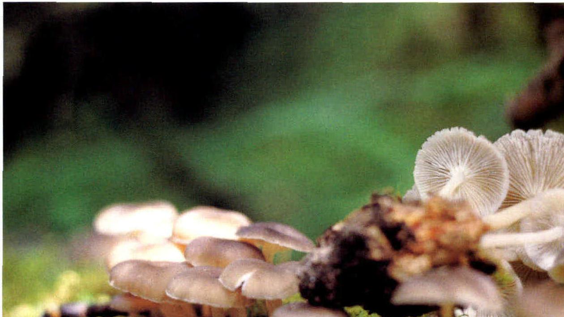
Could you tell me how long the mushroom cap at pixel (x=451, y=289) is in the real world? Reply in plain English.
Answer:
My estimate is 25 millimetres.
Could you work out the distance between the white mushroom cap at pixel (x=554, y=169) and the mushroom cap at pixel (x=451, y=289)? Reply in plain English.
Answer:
approx 88 millimetres
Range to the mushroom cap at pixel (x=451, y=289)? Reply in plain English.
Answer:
Its depth is about 182 millimetres.
